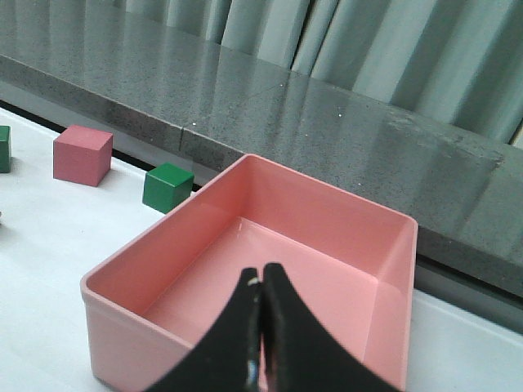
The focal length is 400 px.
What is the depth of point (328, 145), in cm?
68.8
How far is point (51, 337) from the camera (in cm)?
36.1
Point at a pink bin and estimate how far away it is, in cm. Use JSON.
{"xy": [344, 248], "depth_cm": 55.0}
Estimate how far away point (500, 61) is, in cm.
101.4
